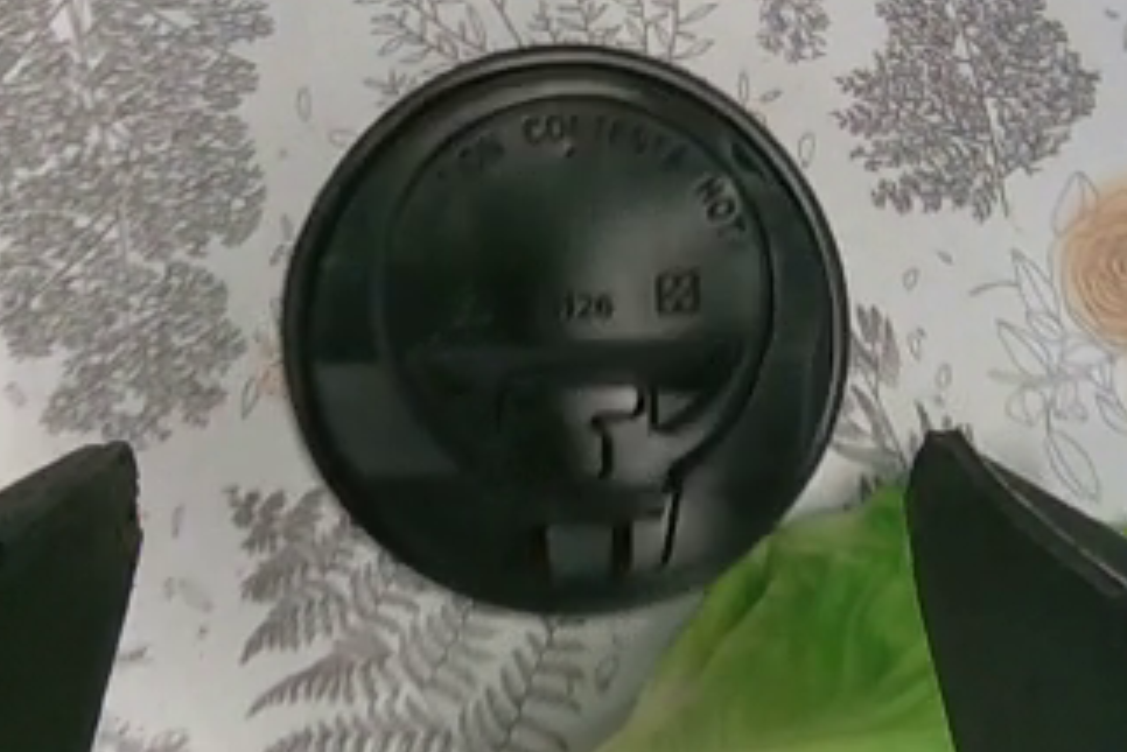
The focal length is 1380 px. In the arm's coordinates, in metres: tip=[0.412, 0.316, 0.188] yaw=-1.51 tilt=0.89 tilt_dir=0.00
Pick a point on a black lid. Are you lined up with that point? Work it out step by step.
Black lid: at (572, 285)
Spot straight below the gripper: (502, 432)
Gap right in the picture: about 0.010 m
Gap up in the picture: about 0.022 m
Picture right, in the arm's axes = (cos(yaw), sin(yaw)) = (cos(-1.51), sin(-1.51)) = (0.061, -0.998)
Picture up, in the arm's axes = (-sin(yaw), cos(yaw)) = (0.998, 0.061)
Move = gap right * picture right + gap up * picture up = 0.010 * (0.061, -0.998) + 0.022 * (0.998, 0.061) = (0.023, -0.009) m
New position = tip + move = (0.412, 0.316) + (0.023, -0.009) = (0.435, 0.307) m
Length of the move = sqrt(0.023^2 + (-0.009)^2) = 0.025 m
Lined up (within 0.02 m)? 0.025 >= 0.02, so no
